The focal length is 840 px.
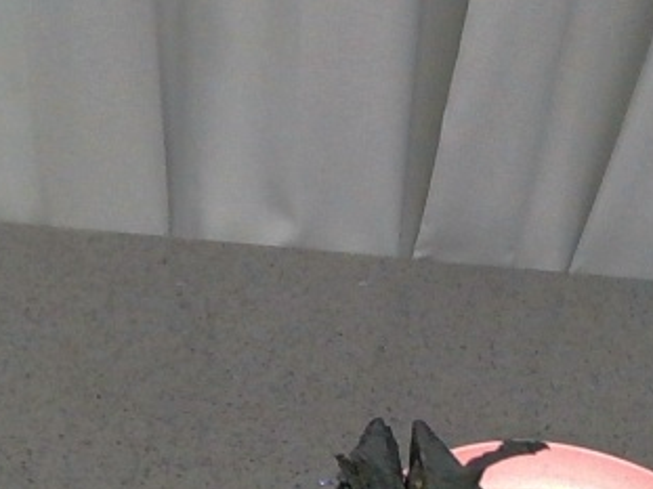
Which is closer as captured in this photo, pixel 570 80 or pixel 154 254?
pixel 570 80

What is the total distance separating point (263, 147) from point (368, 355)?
0.196 meters

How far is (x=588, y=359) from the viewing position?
0.591 meters

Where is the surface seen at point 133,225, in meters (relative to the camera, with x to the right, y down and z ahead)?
(-0.164, -0.016, 0.712)

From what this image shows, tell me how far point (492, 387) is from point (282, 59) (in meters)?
0.283

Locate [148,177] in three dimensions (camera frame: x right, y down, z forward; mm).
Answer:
(-146, -55, 689)

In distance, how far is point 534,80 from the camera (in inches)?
24.29

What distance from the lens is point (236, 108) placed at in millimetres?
658

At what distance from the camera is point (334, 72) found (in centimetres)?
63.1

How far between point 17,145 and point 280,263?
23.4cm

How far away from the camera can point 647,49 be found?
1.987 ft

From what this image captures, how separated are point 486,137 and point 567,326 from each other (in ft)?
0.507

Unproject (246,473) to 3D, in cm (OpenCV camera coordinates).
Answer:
(-4.6, 13.2, 47.5)

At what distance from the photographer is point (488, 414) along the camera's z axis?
53.4cm

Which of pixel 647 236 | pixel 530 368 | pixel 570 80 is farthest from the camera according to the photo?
pixel 647 236

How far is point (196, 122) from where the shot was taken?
0.669 metres

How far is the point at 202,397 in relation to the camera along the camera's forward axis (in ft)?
1.748

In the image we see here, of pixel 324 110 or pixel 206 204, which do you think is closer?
pixel 324 110

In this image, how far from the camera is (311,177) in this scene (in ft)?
2.232

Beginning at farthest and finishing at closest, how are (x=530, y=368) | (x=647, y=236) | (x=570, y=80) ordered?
(x=647, y=236) > (x=570, y=80) > (x=530, y=368)

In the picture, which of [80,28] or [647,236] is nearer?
[80,28]

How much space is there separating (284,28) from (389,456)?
56.2cm

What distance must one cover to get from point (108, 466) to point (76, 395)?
0.070m
